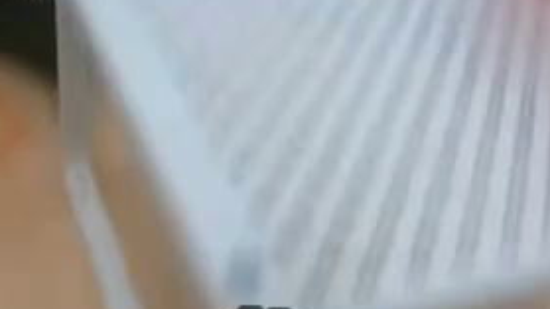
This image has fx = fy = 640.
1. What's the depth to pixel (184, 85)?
21.3 cm
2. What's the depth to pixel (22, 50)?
41.5 cm
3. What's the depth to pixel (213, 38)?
23.8 cm
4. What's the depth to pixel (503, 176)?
20.9 cm
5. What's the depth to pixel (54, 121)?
39.1 cm
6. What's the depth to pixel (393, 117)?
22.2 cm
